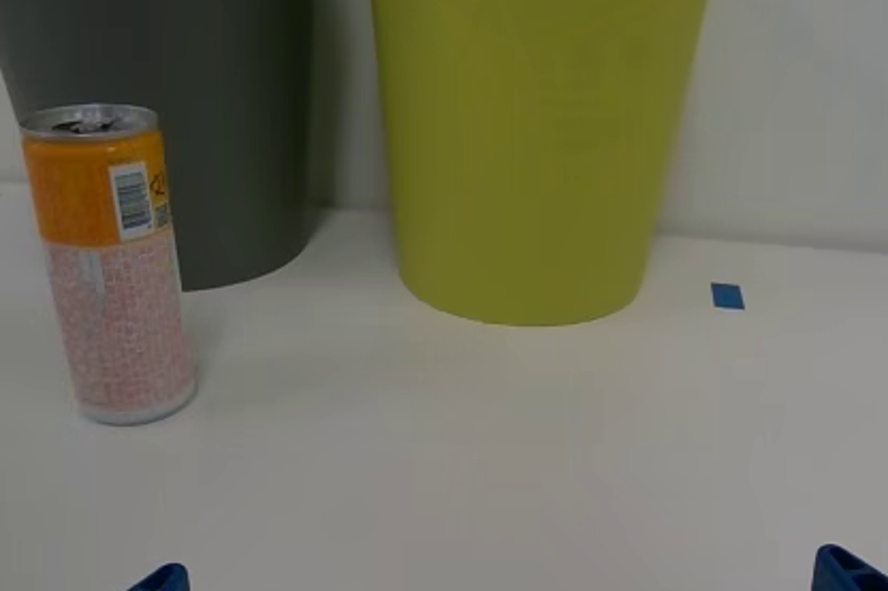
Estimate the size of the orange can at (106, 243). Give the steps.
Actual size ≈ 14.0 cm
Opposite edges: (87, 106), (132, 423)
Size in pixels = √((132 - 87)² + (423 - 106)²) = 320 px
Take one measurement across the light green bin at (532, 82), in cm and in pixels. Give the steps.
Actual size ≈ 16.4 cm
Opposite edges: (383, 96), (679, 108)
Size in pixels = √((679 - 383)² + (108 - 96)²) = 296 px
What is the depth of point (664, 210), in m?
0.64
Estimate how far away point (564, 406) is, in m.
0.41
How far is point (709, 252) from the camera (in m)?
0.60
